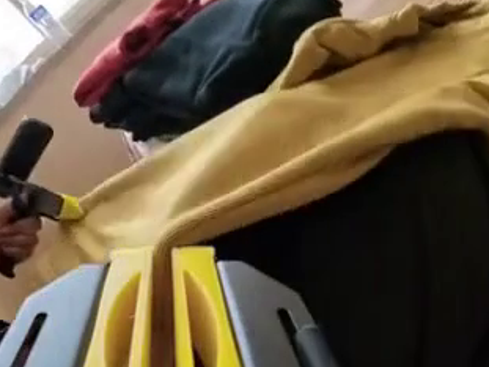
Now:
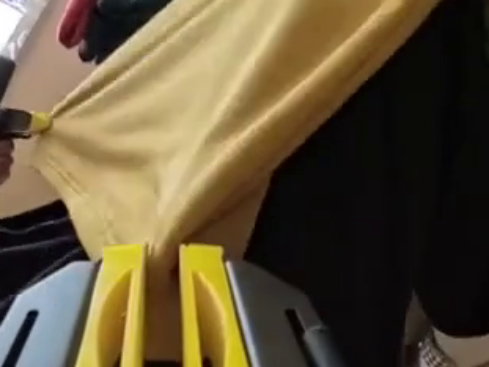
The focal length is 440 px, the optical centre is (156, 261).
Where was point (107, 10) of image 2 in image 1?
[132, 86]
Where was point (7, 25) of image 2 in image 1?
[25, 45]
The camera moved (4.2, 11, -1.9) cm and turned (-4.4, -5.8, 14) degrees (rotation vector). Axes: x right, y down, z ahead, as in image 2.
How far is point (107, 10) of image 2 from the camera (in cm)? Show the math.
Same point in image 1: (132, 86)
Lens distortion: too large to triangulate
Depth ≈ 70.3 cm
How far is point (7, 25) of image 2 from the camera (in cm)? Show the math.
Same point in image 1: (25, 45)
Lens distortion: too large to triangulate
Depth ≈ 154.6 cm
